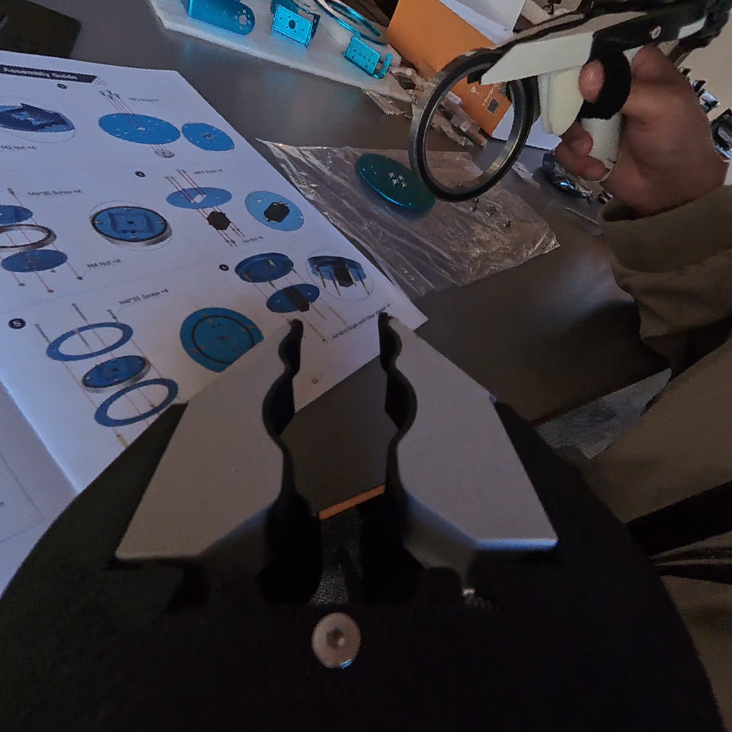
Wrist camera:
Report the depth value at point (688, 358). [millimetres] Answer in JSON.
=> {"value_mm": 404}
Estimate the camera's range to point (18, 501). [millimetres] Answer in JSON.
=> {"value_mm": 116}
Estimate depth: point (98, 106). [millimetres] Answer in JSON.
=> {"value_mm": 243}
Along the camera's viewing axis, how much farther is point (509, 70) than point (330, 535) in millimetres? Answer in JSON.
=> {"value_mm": 74}
